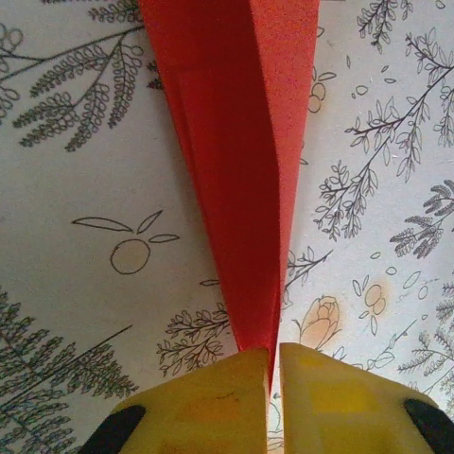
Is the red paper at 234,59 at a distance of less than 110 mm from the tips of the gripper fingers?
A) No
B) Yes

B)

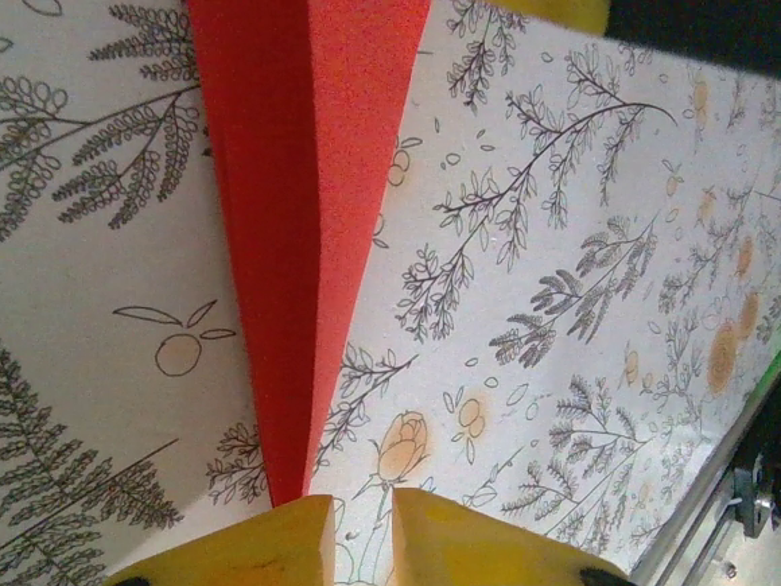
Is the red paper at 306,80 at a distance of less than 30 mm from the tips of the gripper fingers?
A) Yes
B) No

B)

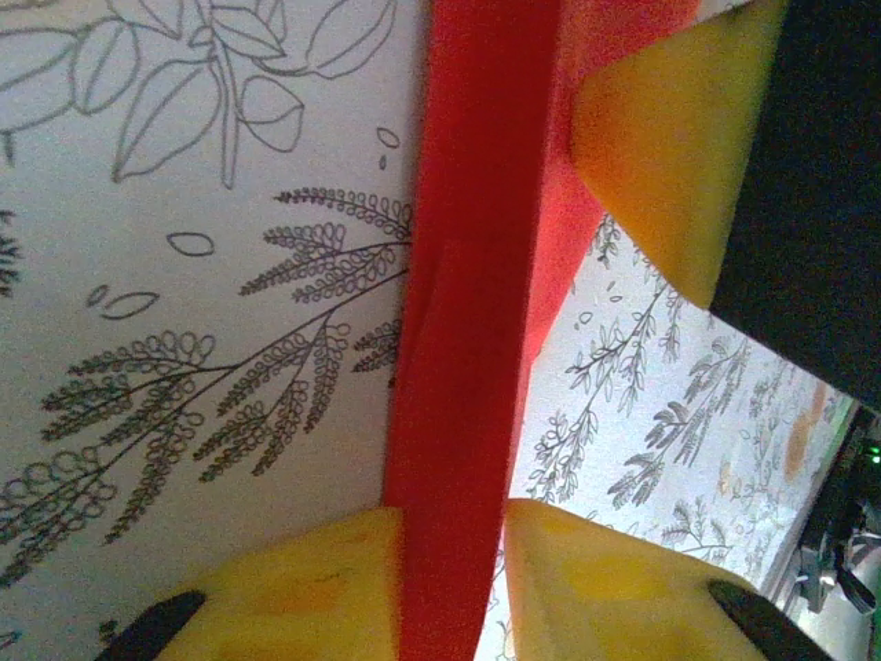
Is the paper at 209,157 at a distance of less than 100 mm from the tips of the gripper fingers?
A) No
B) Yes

B)

